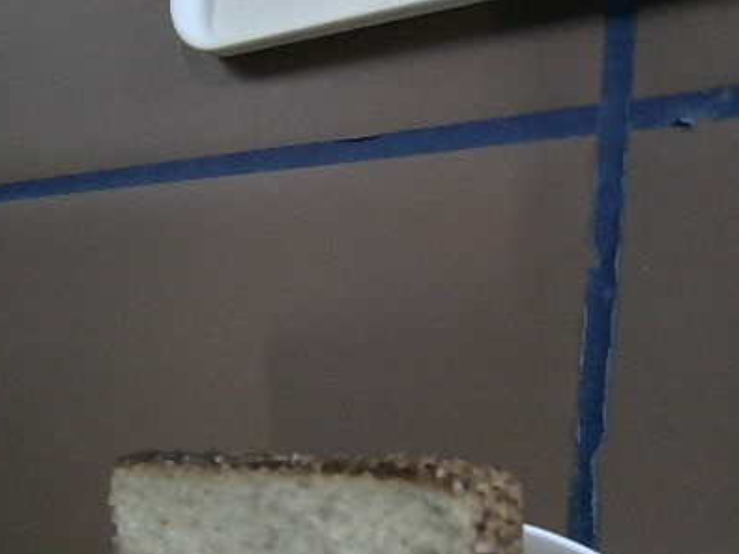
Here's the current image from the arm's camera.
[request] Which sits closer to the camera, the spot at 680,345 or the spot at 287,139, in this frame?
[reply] The spot at 680,345
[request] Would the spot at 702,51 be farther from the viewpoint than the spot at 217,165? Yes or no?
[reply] No
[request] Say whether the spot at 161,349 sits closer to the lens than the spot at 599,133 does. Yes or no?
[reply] No
